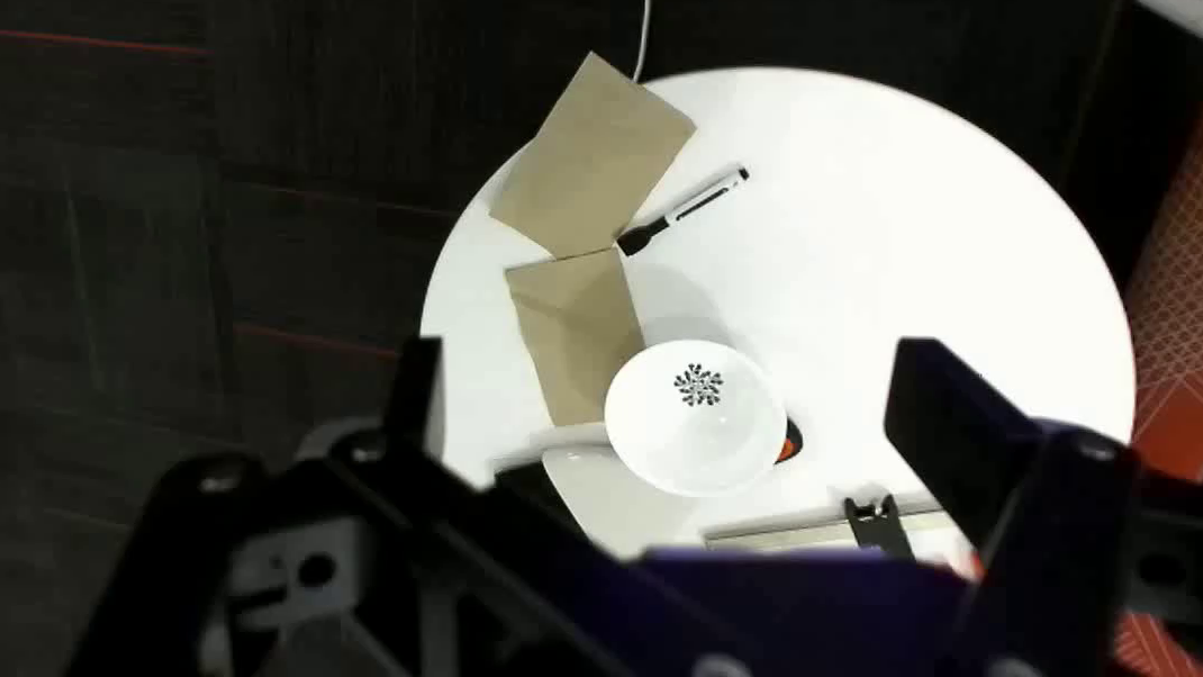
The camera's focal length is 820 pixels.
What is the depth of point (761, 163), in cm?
65.6
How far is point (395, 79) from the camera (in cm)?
139.0
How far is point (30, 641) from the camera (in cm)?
219.4
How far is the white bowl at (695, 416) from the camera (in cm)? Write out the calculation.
Actual size: about 14.0 cm
Edge pixels: (609, 438), (778, 396)
Apparent size = sqrt((778 - 609)^2 + (438 - 396)^2) = 174 px
Depth = focal length * actual size / apparent size = 820 * 14.0 / 174 = 66.0 cm
